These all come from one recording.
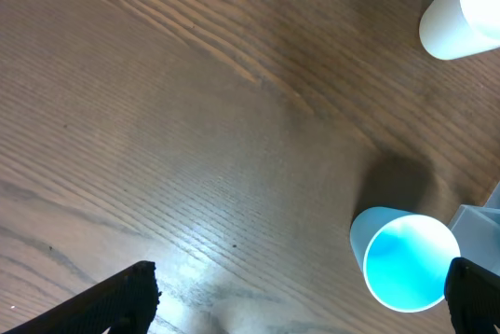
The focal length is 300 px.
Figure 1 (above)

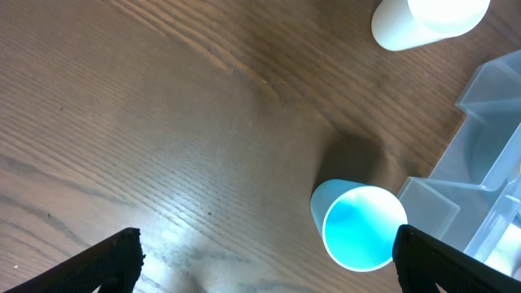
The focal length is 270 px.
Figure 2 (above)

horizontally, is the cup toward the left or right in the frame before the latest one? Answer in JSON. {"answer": "right"}
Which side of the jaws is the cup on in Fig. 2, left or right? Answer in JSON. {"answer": "right"}
